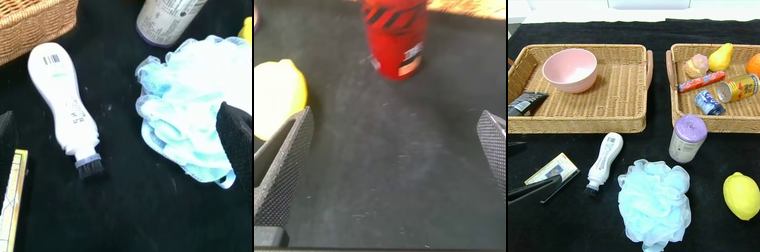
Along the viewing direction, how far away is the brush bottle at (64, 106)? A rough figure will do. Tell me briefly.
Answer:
Somewhere near 27 cm.
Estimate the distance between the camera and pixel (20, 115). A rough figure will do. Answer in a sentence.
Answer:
It's 28 cm away.
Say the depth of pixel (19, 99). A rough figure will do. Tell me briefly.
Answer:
29 cm, roughly.
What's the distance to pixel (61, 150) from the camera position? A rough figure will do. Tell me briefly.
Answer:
Looks like 28 cm.
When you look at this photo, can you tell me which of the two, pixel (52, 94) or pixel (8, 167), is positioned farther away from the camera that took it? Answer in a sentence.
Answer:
It would be pixel (52, 94).
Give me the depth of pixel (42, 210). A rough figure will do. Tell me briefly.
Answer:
Somewhere near 26 cm.
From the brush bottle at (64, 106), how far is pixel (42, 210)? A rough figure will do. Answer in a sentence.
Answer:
It comes to 10 cm.
